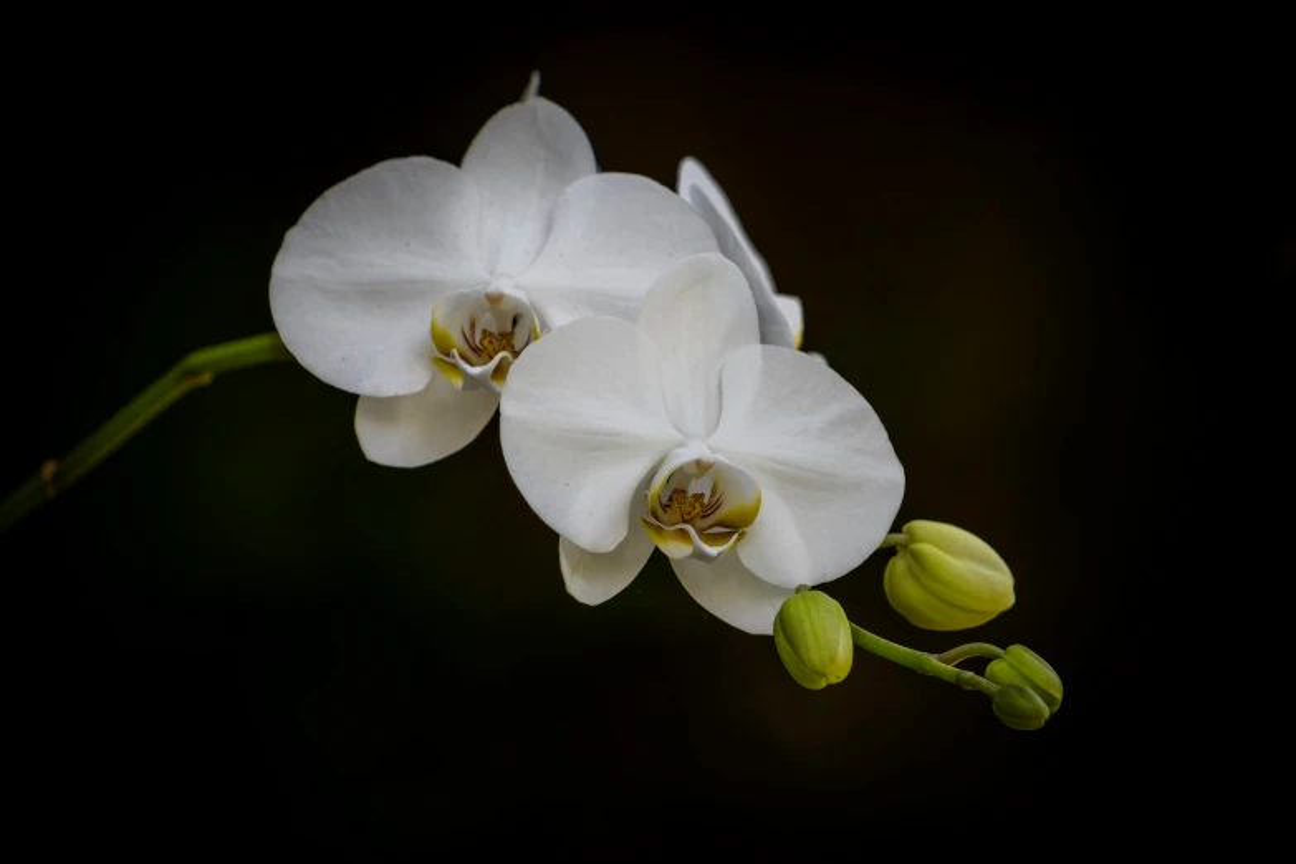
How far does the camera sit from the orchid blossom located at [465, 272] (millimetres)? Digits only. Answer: 354
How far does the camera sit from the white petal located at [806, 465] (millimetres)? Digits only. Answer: 330
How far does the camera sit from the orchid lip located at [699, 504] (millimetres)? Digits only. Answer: 335
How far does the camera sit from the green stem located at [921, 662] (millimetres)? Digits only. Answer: 316
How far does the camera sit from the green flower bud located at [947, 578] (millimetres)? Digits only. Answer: 330
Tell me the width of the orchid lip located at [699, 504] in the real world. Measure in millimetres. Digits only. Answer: 26
